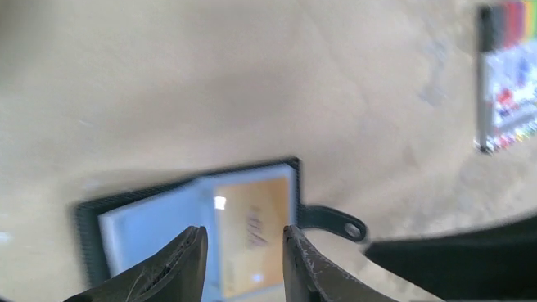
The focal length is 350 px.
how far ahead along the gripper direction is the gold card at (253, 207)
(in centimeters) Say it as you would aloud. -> Seven centimetres.
